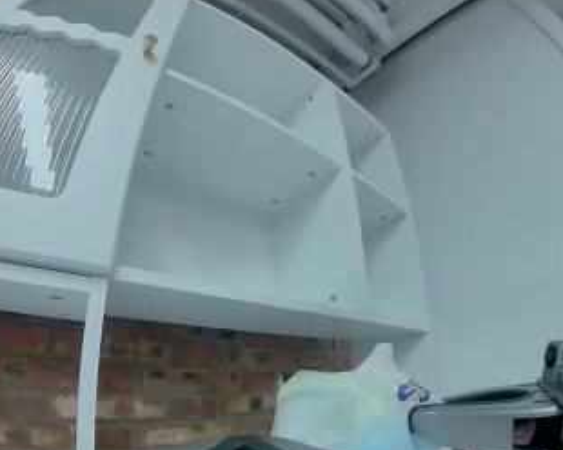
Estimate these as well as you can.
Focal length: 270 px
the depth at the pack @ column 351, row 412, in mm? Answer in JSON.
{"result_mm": 160}
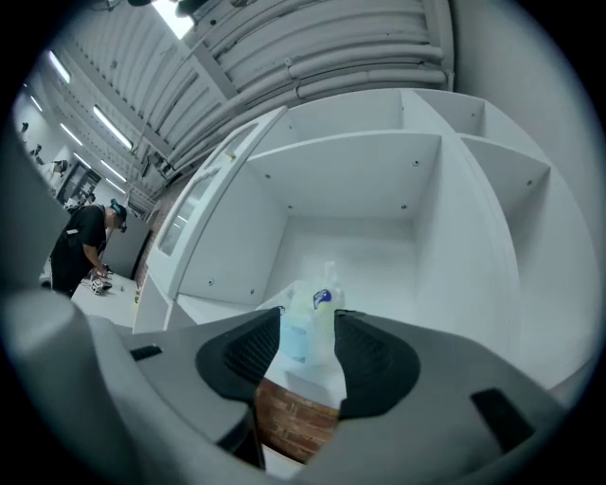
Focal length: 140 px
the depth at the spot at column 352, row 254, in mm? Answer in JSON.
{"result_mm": 358}
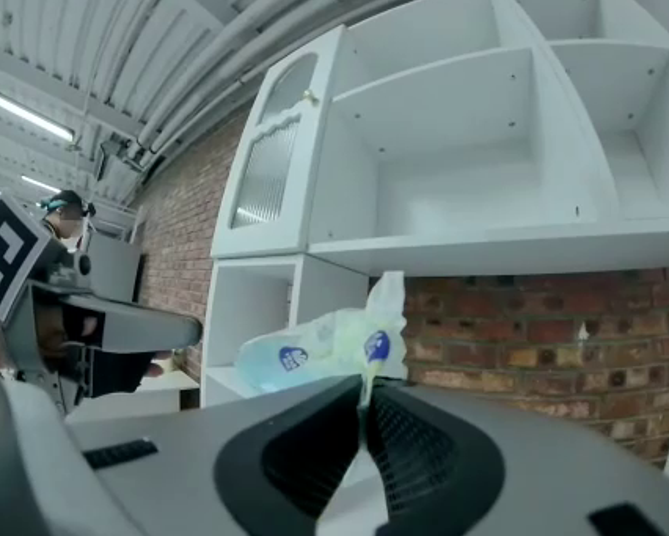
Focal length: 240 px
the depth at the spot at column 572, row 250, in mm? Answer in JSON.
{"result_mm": 216}
